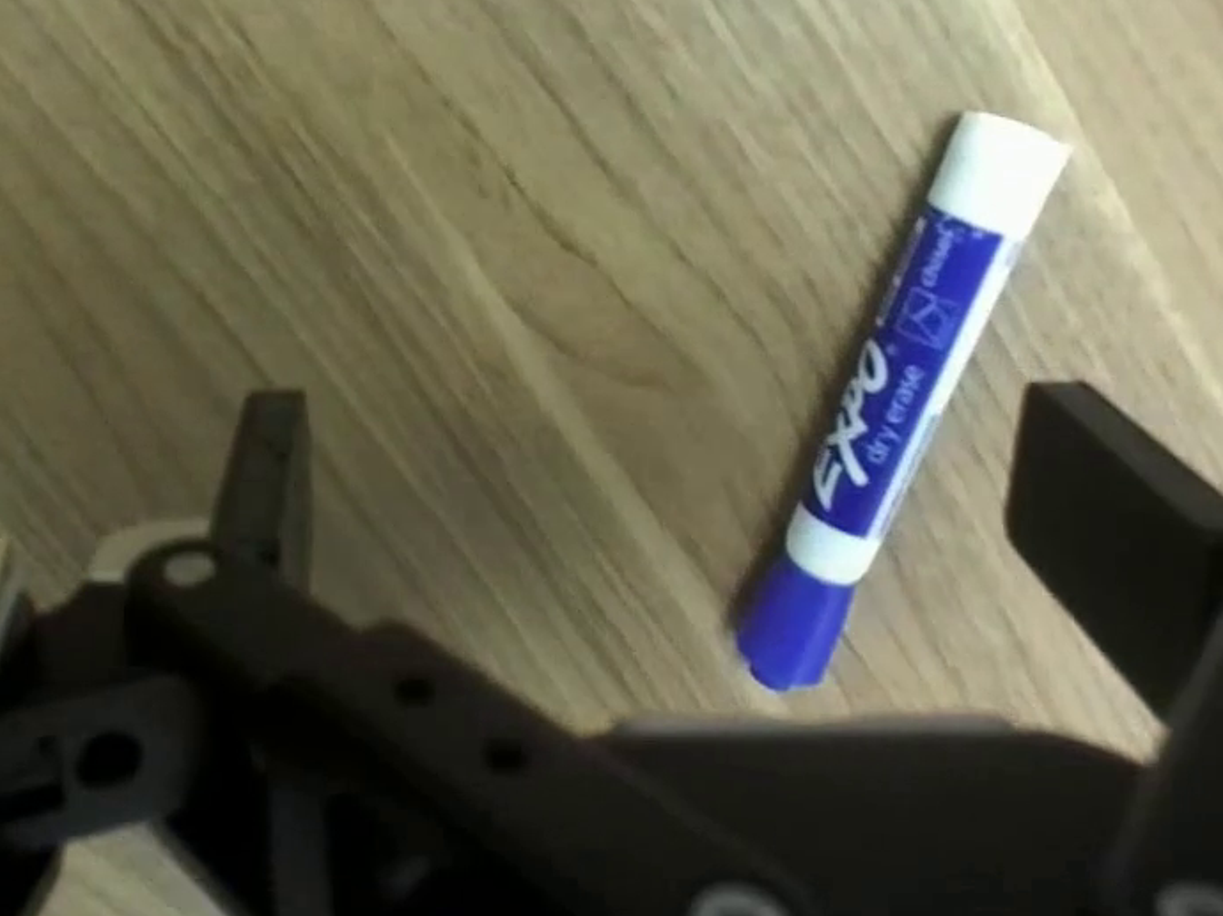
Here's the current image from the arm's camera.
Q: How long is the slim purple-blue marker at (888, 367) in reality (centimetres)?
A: 12.5 cm
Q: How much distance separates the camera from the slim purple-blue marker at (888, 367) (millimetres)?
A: 245 mm
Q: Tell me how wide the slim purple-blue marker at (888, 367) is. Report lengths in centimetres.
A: 1.8 cm
